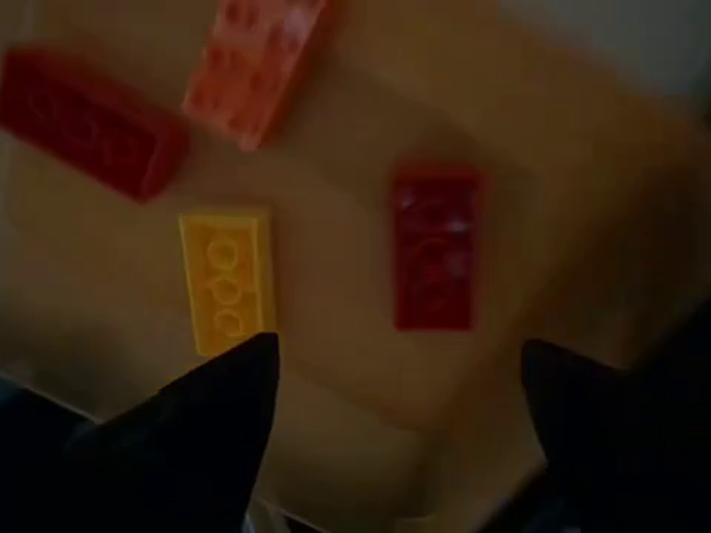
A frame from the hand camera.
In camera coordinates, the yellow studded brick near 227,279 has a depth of 20.0 cm.
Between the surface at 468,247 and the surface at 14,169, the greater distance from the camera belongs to the surface at 14,169.
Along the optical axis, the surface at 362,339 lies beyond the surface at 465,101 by 4.5 cm.
